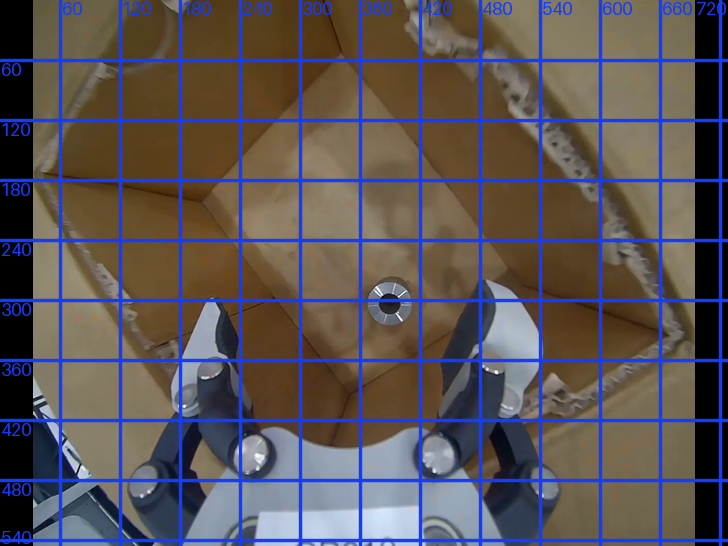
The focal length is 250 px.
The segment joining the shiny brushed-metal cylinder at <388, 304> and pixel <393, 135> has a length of 0.166 metres.
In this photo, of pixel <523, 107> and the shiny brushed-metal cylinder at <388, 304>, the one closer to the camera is pixel <523, 107>.
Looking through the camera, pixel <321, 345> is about 0.288 metres away.
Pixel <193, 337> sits 0.094 metres from the camera.
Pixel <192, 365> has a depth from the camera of 0.087 metres.
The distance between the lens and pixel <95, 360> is 0.152 metres.
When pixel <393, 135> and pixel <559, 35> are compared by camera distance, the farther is pixel <393, 135>.
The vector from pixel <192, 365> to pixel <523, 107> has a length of 0.154 metres.
